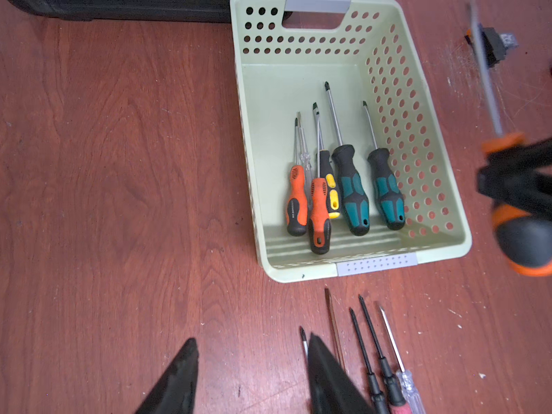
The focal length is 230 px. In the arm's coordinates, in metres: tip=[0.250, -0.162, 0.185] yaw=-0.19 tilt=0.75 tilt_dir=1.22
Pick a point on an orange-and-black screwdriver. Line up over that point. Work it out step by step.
Orange-and-black screwdriver: at (528, 243)
Spot straight below the gripper: (233, 300)
Error right in the picture ≈ 0.159 m
Error up in the picture ≈ 0.041 m
Picture right, in the arm's axes = (cos(yaw), sin(yaw)) = (cos(-0.19), sin(-0.19)) = (0.982, -0.189)
Picture up, in the arm's axes = (-sin(yaw), cos(yaw)) = (0.189, 0.982)
Move = error right * picture right + error up * picture up = 0.159 * (0.982, -0.189) + 0.041 * (0.189, 0.982) = (0.164, 0.010) m
Target = tip + move = (0.250, -0.162) + (0.164, 0.010) = (0.414, -0.152) m
Distance to move = sqrt(0.164^2 + 0.010^2) = 0.164 m
Lined up before moving (within 0.02 m)? 0.164 >= 0.02, so no
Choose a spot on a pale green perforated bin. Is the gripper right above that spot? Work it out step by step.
Pale green perforated bin: at (305, 276)
Spot straight below the gripper: (233, 300)
Error right in the picture ≈ 0.055 m
Error up in the picture ≈ 0.024 m
Picture right, in the arm's axes = (cos(yaw), sin(yaw)) = (cos(-0.19), sin(-0.19)) = (0.982, -0.189)
Picture up, in the arm's axes = (-sin(yaw), cos(yaw)) = (0.189, 0.982)
Move = error right * picture right + error up * picture up = 0.055 * (0.982, -0.189) + 0.024 * (0.189, 0.982) = (0.059, 0.013) m
Target = tip + move = (0.250, -0.162) + (0.059, 0.013) = (0.309, -0.149) m
Distance to move = sqrt(0.059^2 + 0.013^2) = 0.060 m
Lined up (within 0.02 m)? 0.060 >= 0.02, so no
